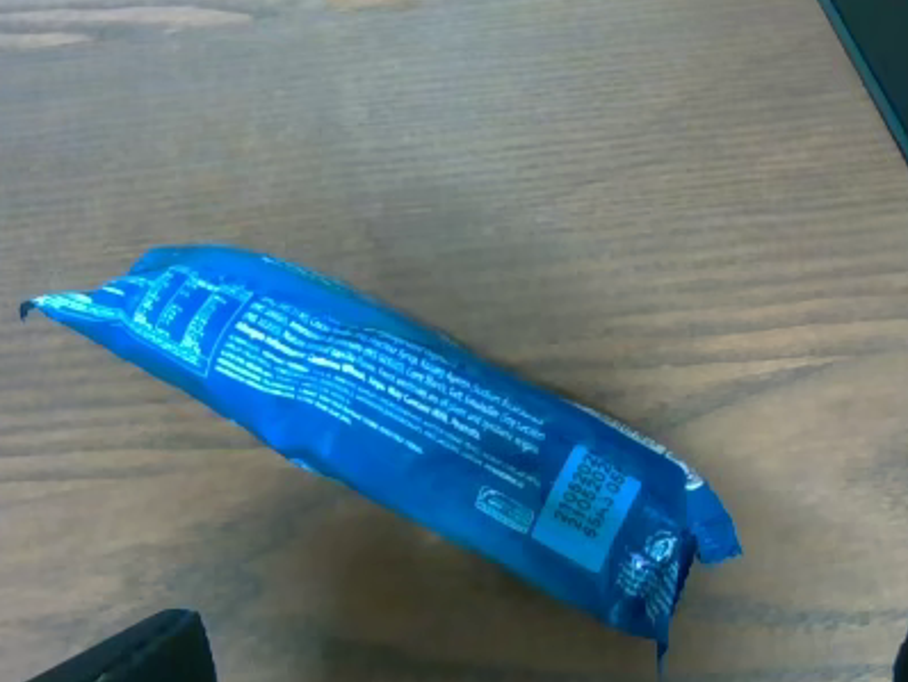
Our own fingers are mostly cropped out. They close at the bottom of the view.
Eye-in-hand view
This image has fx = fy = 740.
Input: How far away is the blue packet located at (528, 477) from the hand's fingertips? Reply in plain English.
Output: Measured at the fingertips, my distance to the blue packet located at (528, 477) is 72 millimetres.
